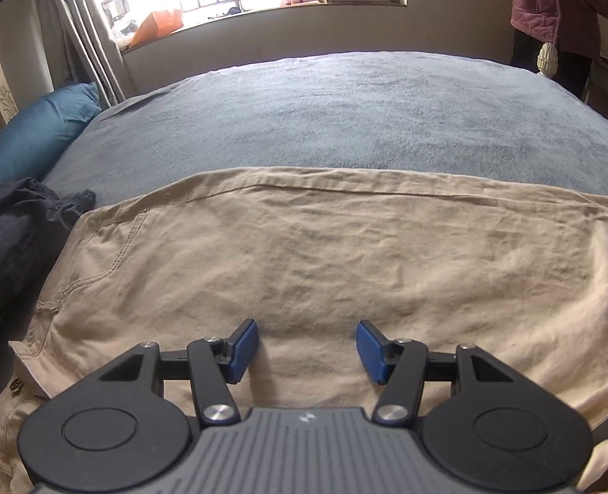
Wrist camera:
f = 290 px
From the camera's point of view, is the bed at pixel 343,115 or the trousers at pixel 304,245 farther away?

The bed.

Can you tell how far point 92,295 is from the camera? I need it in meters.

~0.181 m.

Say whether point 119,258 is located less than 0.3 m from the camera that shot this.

Yes.

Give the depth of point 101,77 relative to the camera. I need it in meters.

~0.900 m.

